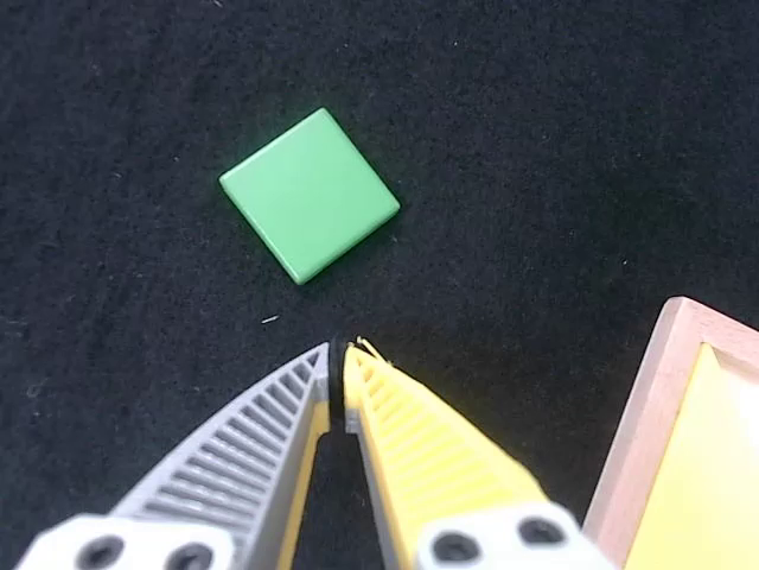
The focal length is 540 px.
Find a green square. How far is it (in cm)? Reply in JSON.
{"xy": [310, 196], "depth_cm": 14.4}
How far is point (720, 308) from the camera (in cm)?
16.0
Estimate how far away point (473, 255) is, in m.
0.154
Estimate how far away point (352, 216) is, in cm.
14.4
